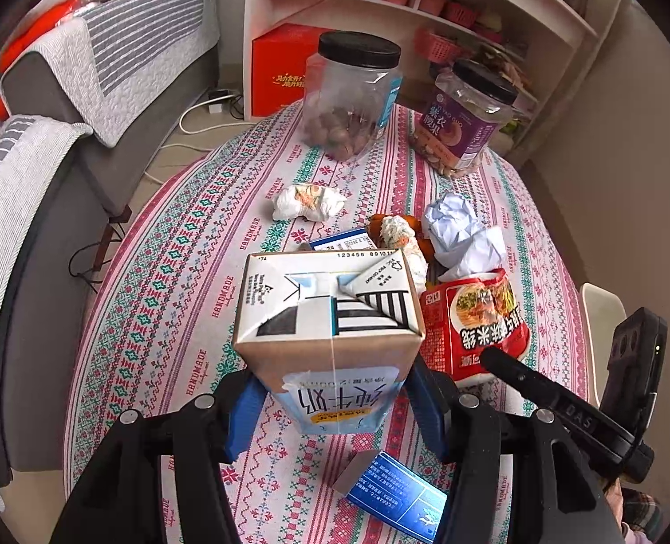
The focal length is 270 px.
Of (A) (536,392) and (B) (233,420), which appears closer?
(B) (233,420)

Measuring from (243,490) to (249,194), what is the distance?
29.4 centimetres

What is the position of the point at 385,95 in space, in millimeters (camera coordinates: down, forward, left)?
(-209, 270, -59)

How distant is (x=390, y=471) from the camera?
13.6 cm

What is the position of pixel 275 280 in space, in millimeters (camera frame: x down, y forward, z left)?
(3, 83, 18)

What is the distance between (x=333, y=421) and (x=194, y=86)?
1.033 metres

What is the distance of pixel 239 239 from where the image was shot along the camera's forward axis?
0.261m

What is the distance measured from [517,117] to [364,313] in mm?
1037

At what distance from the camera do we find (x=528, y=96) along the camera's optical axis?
61.7cm

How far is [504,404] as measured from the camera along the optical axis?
8.65 inches

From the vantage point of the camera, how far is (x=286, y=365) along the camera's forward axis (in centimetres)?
7.7

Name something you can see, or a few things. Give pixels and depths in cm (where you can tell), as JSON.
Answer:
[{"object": "red box", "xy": [285, 67], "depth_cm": 64.3}, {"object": "crumpled white paper ball", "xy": [457, 232], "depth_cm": 25.3}, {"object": "grey sofa", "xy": [45, 174]}, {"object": "patterned tablecloth", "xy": [174, 298], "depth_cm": 22.0}, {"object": "dark blue box", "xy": [396, 497], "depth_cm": 12.7}]

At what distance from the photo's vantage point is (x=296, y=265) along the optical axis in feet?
0.286

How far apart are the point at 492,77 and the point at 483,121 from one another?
0.225 feet

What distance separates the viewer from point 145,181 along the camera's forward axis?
0.587 m

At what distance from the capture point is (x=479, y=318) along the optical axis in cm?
19.4

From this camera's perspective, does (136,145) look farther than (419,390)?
Yes

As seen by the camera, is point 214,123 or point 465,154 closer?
point 465,154
